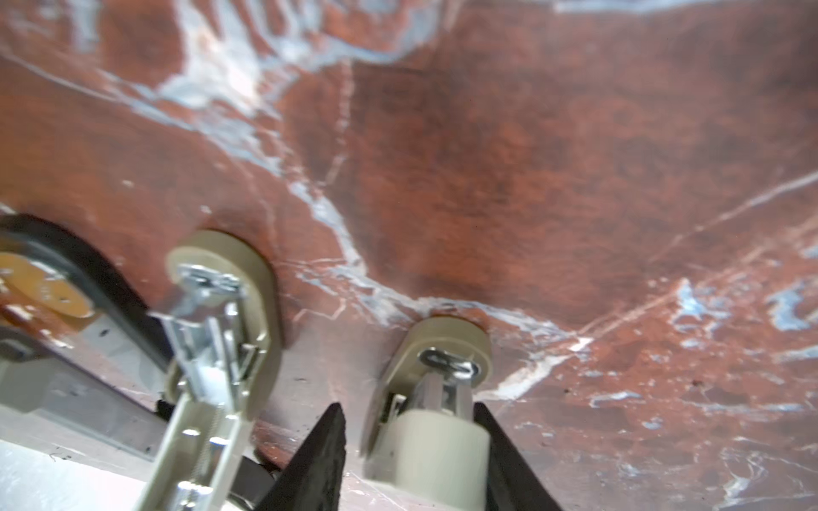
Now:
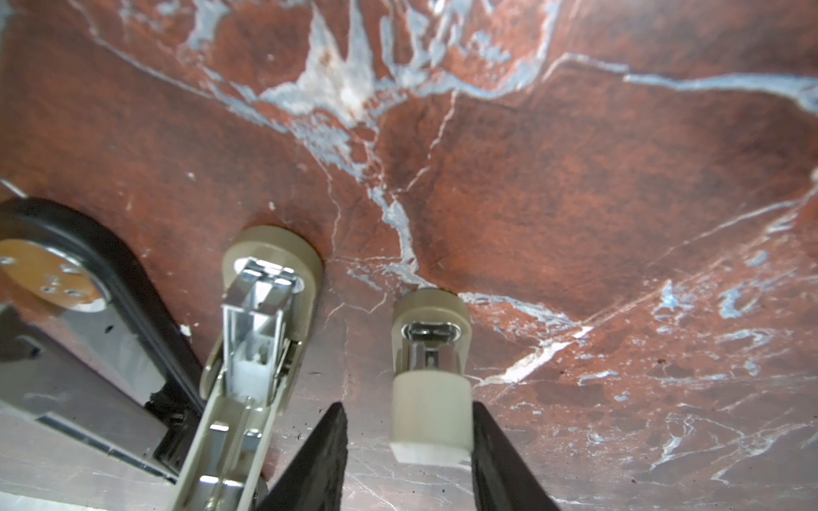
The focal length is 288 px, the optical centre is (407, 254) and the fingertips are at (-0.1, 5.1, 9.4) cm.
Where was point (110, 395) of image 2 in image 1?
[105, 394]
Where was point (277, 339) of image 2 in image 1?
[220, 346]
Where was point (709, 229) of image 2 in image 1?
[732, 208]
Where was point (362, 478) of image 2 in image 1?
[377, 487]
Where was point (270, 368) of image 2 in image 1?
[225, 375]
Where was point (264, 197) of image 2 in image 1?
[197, 201]
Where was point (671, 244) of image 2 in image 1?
[678, 232]
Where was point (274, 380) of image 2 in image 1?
[237, 387]
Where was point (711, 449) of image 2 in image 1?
[796, 496]
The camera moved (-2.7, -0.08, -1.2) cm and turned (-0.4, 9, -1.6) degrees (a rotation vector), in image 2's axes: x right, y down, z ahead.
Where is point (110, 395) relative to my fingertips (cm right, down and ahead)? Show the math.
Same point in image 1: (105, 394)
Lens distortion: small
With the camera's turn undone = (105, 394) rotated by (0.4, -9, 1.6) degrees = (-13, 410)
Parallax in x = -13 − 110 = -123 px
Pixels from centre = -13 − 407 = -420 px
Depth = (focal length × move right − pixels from centre × move ahead) / parallax = (288 × (-2.7) − (-420) × (-1.2)) / (-123) = (-777.6 − 504) / (-123) = -1281.6 / (-123) = 10.4 cm
Right of the camera ≈ -10.8 cm
Down from the camera ≈ 4.8 cm
Offset = (right, down, depth) − fingertips = (-10.8, 4.8, 10.4) − (-0.1, 5.1, 9.4) = (-10.7, -0.3, 1.0) cm
Between the fingers? no
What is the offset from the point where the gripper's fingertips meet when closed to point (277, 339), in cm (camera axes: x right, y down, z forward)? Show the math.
Same point in image 1: (220, 346)
Lens distortion: small
With the camera's turn undone = (220, 346) rotated by (0.4, -9, 1.6) degrees = (145, 349)
Parallax in x = 145 − 277 = -132 px
Pixels from centre = 145 − 407 = -262 px
Depth = (focal length × move right − pixels from centre × move ahead) / parallax = (288 × (-2.7) − (-262) × (-1.2)) / (-132) = (-777.6 − 314.4) / (-132) = -1092 / (-132) = 8.3 cm
Right of the camera ≈ -3.8 cm
Down from the camera ≈ 2.3 cm
Offset = (right, down, depth) − fingertips = (-3.8, 2.3, 8.3) − (-0.1, 5.1, 9.4) = (-3.7, -2.8, -1.1) cm
Between the fingers? no
